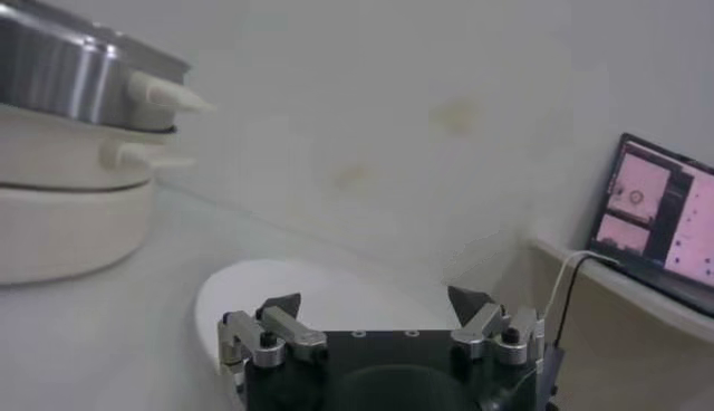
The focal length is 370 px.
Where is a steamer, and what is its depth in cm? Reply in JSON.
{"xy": [77, 145], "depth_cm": 28.8}
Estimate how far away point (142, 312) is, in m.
0.336
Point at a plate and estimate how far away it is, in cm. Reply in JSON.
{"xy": [317, 302], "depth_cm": 46.4}
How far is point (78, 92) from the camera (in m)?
0.276
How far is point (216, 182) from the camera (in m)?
0.696
